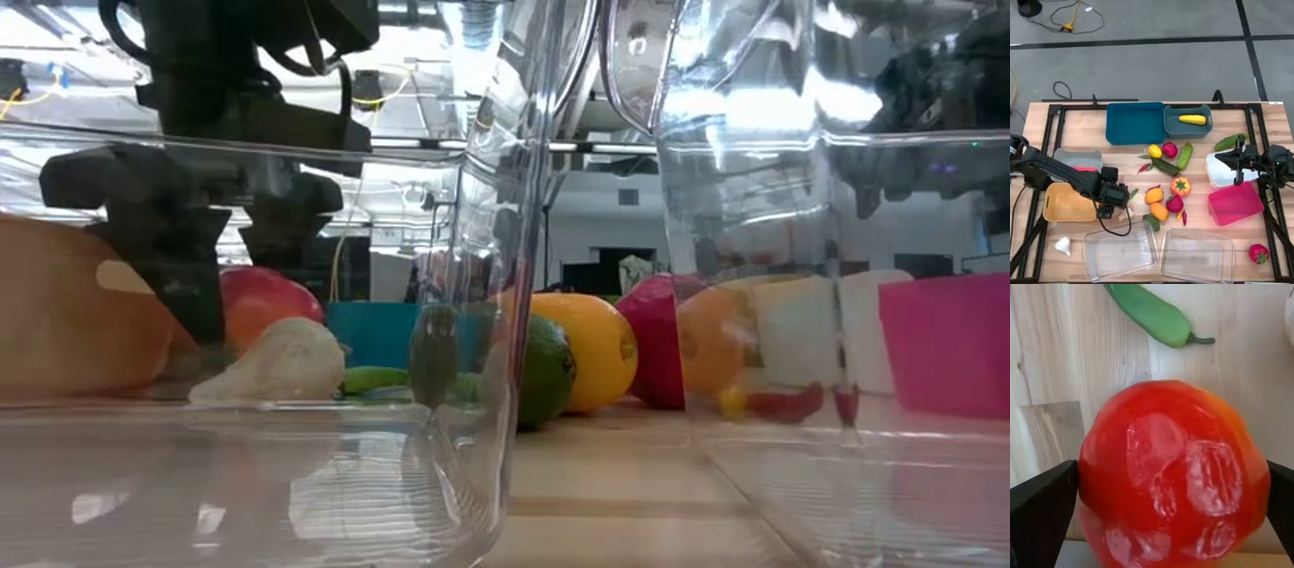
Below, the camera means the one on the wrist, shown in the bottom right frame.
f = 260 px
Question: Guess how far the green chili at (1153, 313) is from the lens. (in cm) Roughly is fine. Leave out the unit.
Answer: 12

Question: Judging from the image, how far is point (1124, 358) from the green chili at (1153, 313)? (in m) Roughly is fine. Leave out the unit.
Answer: 0.03

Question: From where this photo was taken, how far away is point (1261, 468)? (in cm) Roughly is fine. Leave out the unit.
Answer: 9

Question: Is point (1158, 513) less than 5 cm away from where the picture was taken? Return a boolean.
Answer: False

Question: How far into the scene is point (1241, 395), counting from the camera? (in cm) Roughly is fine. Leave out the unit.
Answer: 13

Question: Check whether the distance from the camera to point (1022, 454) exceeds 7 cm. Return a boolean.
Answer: True

